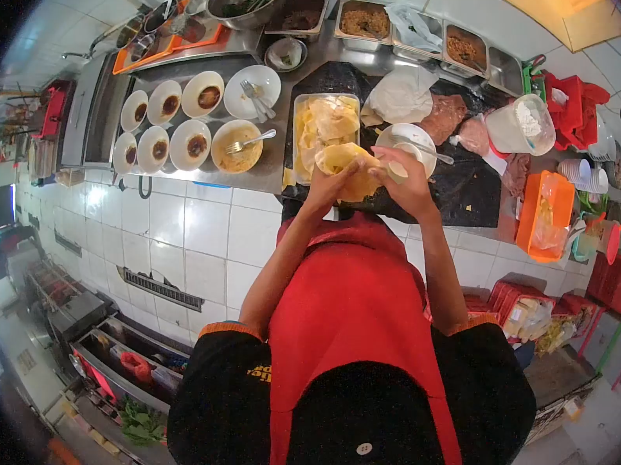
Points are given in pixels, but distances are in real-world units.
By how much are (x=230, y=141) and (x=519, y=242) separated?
0.971 metres

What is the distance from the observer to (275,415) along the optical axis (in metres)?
0.180

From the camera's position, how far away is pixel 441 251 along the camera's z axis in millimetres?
409

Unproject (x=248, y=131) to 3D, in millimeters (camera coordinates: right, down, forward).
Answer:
(-183, -289, 637)

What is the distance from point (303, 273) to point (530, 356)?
2.700 m

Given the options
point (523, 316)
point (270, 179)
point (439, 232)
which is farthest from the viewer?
point (523, 316)

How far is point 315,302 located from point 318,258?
0.403ft

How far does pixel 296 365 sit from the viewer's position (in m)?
0.229

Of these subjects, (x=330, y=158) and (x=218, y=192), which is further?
(x=218, y=192)

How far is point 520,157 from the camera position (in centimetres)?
55.4

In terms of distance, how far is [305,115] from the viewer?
563mm

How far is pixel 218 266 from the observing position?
171.4cm

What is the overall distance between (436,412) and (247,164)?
670mm

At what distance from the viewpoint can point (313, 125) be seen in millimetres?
554

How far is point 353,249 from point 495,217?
0.541 m

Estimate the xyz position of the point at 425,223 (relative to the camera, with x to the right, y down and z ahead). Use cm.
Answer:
(21.2, -1.7, 41.1)

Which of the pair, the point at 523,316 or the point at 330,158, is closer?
the point at 330,158

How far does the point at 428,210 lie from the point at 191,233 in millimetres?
1704

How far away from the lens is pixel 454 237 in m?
1.510

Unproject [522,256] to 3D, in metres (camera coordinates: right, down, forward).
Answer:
(1.822, 0.208, 1.477)

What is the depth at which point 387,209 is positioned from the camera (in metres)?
0.668

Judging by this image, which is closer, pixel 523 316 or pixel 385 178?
pixel 385 178

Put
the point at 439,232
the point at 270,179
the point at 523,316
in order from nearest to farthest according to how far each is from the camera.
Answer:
the point at 439,232
the point at 270,179
the point at 523,316
